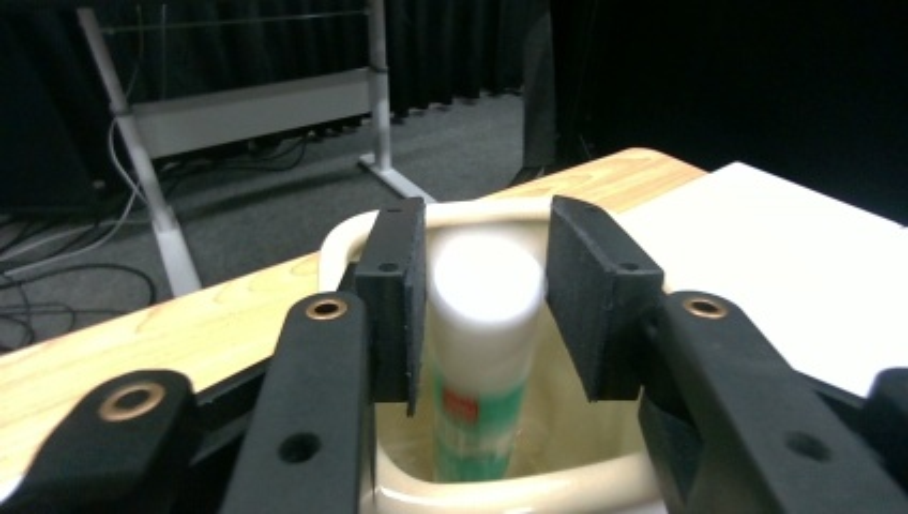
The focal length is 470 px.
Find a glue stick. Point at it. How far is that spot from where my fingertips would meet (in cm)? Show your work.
Where the fingertips would meet: at (495, 265), depth ≈ 11.2 cm
Glue stick: at (487, 277), depth ≈ 10.5 cm
Ahead = object depth − fingertip depth = 10.5 − 11.2 = -0.7 cm
Right of the fingertips ≈ -0.2 cm
Down from the fingertips ≈ 0.3 cm
Distance = √(ahead² + right² + down²) = √((-0.7)² + (-0.2)² + 0.3²) = 0.8 cm
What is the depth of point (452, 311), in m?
0.102
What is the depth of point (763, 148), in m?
1.023
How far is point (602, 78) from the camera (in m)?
1.287
